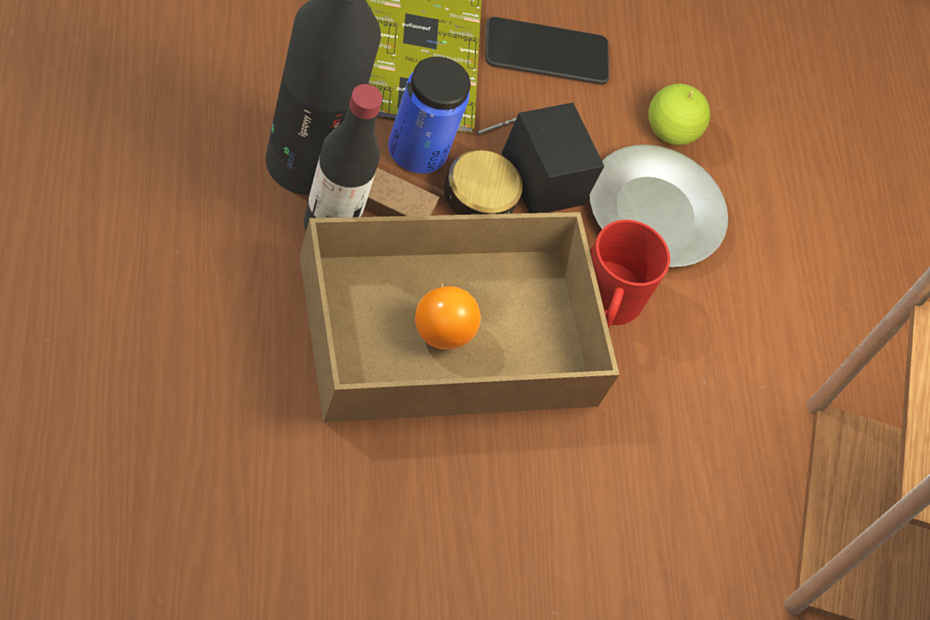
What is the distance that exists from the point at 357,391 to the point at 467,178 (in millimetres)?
323

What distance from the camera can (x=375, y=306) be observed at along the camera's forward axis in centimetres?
172.9

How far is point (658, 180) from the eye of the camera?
6.240ft

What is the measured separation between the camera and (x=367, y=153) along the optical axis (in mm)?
1630

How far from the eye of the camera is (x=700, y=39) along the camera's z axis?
2.036 meters

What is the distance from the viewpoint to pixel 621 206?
73.63 inches

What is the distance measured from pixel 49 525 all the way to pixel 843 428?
852mm

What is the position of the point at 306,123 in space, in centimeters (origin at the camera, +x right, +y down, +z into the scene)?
(-16.5, -19.3, 167.5)

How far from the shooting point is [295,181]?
5.786 ft

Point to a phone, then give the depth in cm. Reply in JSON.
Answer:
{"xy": [547, 51], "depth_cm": 195.7}

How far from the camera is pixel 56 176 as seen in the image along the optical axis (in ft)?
5.651

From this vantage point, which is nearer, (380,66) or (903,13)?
(380,66)

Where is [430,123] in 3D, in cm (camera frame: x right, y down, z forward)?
(-3.7, -20.2, 174.7)

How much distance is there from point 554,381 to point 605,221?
26.2 centimetres

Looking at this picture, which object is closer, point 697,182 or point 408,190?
point 408,190

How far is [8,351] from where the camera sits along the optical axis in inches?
63.39

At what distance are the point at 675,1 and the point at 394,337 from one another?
2.115 ft

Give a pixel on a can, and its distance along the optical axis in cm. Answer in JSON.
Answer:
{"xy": [482, 184], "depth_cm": 180.2}

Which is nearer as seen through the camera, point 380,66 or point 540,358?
point 540,358
